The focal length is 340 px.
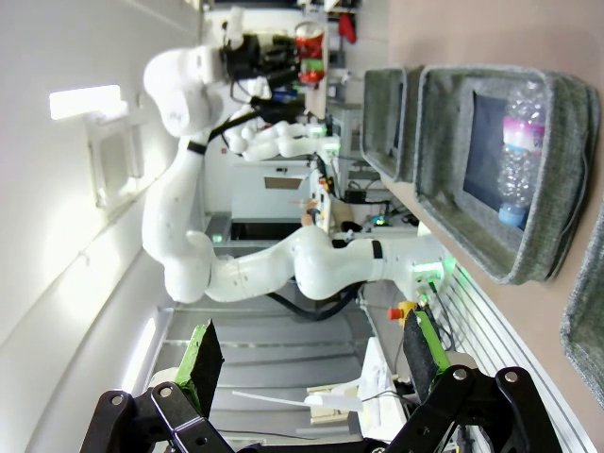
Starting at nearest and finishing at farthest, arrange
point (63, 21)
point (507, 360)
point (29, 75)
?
point (507, 360) → point (29, 75) → point (63, 21)

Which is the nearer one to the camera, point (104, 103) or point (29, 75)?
point (29, 75)

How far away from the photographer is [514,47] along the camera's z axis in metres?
0.339

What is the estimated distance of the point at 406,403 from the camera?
90.8cm

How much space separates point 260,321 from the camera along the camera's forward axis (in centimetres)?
394.6

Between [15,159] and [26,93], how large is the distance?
16.41 inches

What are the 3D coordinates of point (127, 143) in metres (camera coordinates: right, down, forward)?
(-1.598, -0.866, 2.868)

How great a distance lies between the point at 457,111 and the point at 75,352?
2.465 m

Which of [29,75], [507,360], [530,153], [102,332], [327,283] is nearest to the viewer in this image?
[530,153]

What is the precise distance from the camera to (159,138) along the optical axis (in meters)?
3.662

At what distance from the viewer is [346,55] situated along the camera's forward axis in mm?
4409

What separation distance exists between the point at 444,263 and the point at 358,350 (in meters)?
3.214

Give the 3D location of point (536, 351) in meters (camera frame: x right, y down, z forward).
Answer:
(0.285, 0.138, 0.329)

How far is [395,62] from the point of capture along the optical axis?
2.577 ft

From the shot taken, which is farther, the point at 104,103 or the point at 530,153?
the point at 104,103

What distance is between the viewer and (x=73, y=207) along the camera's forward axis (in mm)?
2021

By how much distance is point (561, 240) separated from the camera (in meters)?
0.280

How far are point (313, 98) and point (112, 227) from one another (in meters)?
1.927

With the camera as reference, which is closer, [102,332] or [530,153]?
[530,153]

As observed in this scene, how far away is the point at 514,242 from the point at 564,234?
0.336 feet

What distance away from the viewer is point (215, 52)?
0.546m

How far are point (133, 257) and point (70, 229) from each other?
1003 millimetres

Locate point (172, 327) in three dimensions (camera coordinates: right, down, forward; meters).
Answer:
(-1.410, 1.009, 3.565)
